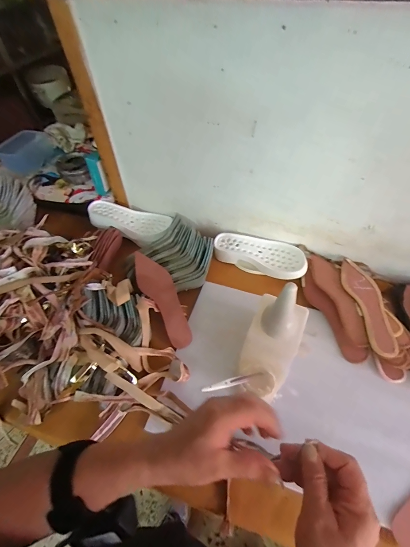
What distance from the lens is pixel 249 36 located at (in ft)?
1.46

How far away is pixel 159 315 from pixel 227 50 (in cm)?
53.5

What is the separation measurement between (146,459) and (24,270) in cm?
48.5

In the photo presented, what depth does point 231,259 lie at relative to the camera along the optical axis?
0.76m

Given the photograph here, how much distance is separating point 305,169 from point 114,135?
17.92 inches

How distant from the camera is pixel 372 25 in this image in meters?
0.40

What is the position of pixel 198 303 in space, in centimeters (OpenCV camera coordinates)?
(-1.6, 7.6, 68.8)

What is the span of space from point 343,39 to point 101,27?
0.42 metres

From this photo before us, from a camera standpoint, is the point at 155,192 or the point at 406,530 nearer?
the point at 406,530

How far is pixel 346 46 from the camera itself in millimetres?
423

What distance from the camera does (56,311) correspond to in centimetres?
53.9

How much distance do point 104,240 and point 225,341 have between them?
0.41 meters

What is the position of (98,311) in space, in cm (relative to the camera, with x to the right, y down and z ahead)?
(-23.7, 8.5, 60.0)

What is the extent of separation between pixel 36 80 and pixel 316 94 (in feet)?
7.25

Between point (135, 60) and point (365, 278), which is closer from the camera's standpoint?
point (135, 60)

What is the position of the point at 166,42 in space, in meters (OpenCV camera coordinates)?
(-0.068, -0.408, 0.478)

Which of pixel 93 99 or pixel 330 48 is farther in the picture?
pixel 93 99

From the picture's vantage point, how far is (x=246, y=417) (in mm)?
260

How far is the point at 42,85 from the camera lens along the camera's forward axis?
1941 mm

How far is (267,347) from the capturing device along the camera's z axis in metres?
0.53

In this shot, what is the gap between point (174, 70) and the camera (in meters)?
0.51

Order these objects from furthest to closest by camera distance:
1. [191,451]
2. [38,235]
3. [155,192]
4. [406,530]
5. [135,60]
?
[155,192]
[38,235]
[135,60]
[406,530]
[191,451]

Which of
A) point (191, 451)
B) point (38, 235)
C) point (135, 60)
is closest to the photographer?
point (191, 451)
